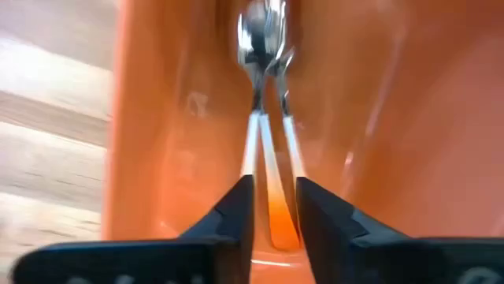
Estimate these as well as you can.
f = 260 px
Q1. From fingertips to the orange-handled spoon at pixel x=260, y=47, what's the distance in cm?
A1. 6.3

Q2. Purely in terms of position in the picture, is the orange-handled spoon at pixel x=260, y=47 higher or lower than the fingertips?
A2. higher

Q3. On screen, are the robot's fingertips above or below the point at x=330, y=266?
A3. above

